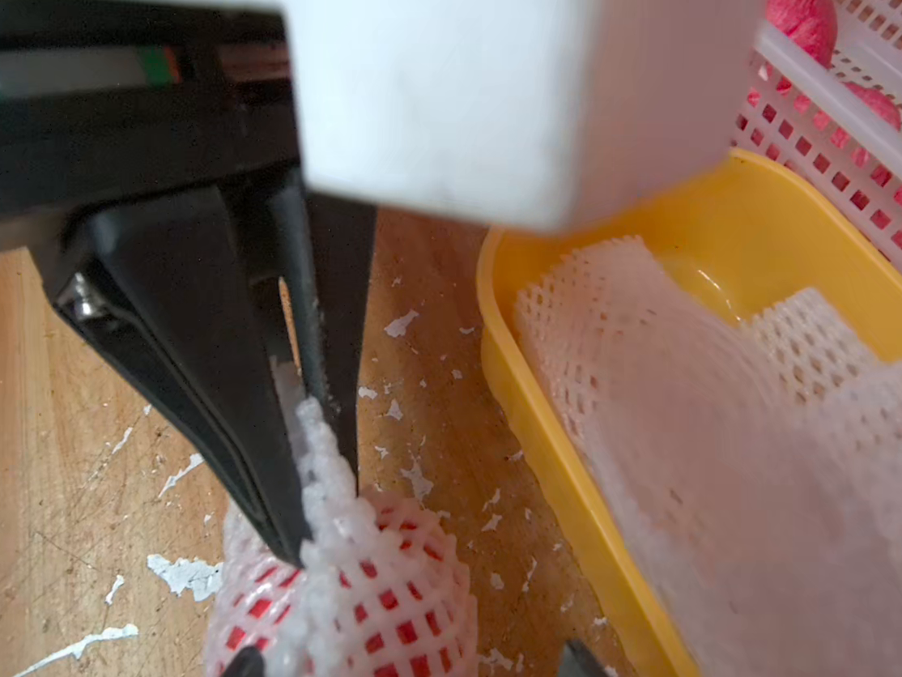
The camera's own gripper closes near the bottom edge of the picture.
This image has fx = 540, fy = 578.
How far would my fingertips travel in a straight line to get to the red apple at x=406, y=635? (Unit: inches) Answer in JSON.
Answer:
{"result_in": 0.5}
